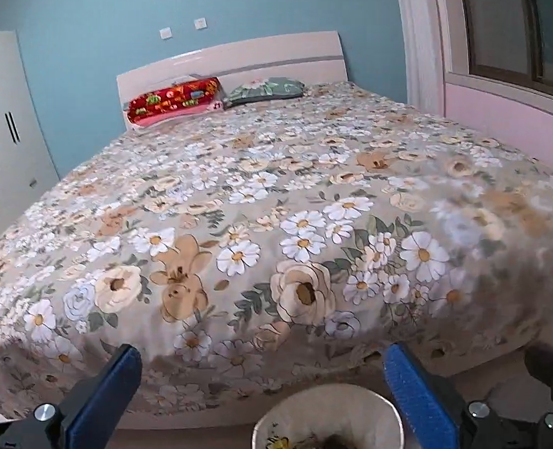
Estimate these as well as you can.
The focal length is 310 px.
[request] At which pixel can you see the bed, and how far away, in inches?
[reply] (x=242, y=208), 22.3 inches
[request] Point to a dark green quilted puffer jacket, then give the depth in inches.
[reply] dark green quilted puffer jacket not found
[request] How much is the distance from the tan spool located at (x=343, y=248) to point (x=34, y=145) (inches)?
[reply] not found
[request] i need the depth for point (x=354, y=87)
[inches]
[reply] 78.8
